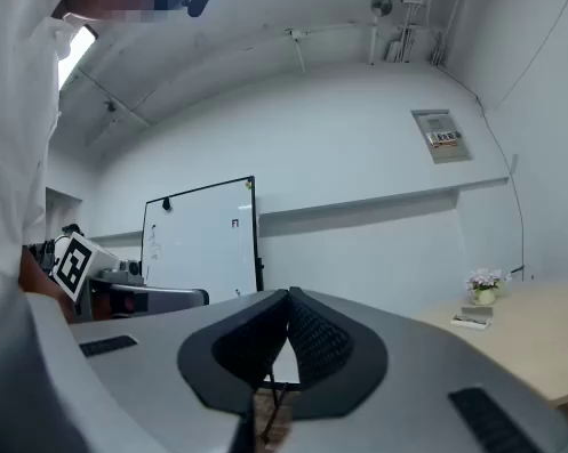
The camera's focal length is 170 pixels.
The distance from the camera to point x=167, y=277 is 128.8 centimetres.
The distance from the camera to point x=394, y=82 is 123.1 centimetres.
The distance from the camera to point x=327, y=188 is 122.5 centimetres.
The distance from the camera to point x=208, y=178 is 150.8 centimetres.
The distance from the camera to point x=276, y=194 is 131.5 centimetres.
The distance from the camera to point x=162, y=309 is 14.9 centimetres.
